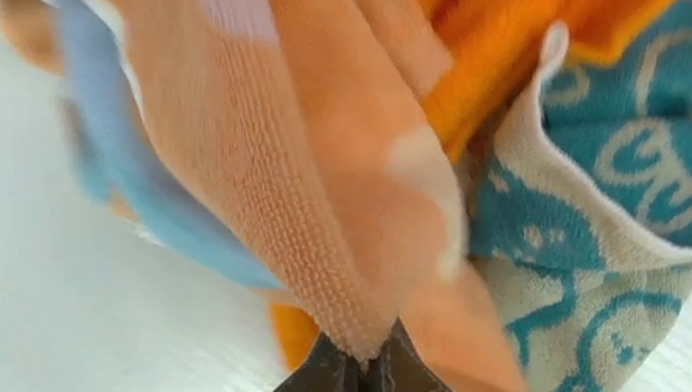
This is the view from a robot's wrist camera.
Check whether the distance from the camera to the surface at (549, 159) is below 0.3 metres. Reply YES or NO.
YES

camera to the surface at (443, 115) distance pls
about 206 millimetres

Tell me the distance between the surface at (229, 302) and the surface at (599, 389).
about 140 millimetres

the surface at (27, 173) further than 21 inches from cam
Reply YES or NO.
NO

